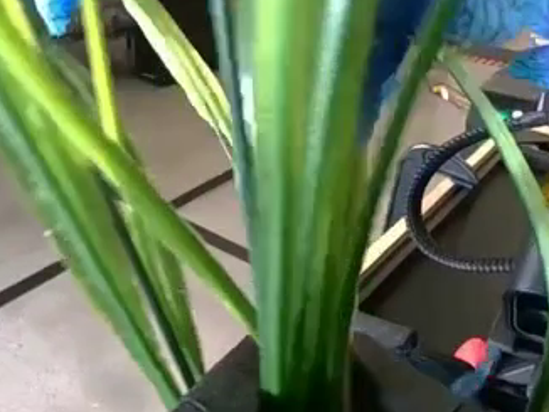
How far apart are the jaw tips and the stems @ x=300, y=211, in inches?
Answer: Estimated at 1.6 inches.
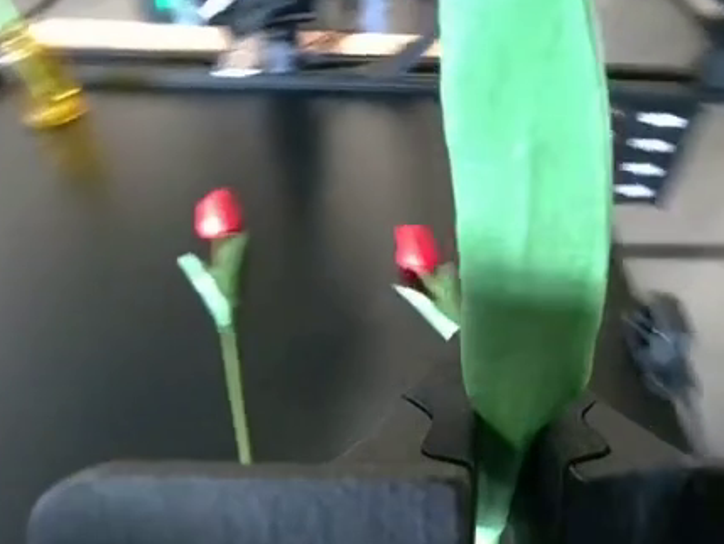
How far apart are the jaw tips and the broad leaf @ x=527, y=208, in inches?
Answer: Estimated at 1.9 inches.
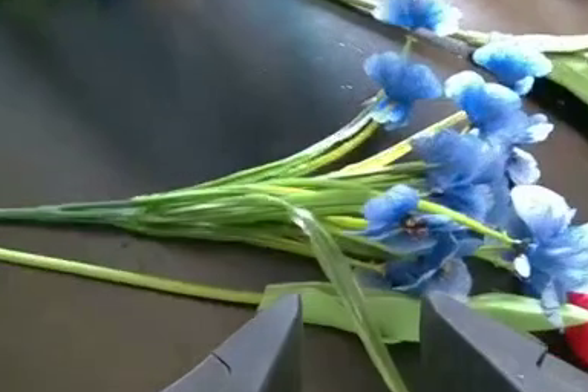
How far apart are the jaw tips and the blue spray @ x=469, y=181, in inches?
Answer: Estimated at 3.3 inches.
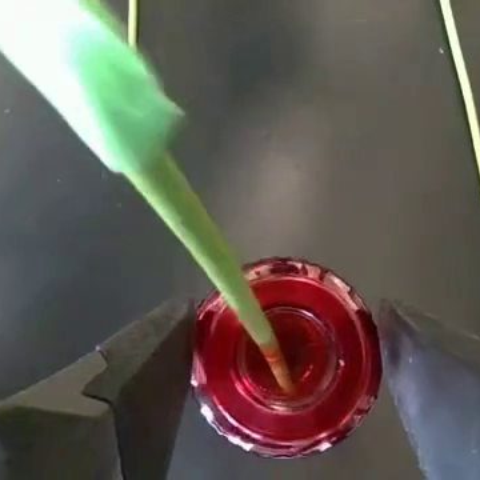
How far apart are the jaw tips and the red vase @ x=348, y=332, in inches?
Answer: Estimated at 0.6 inches.
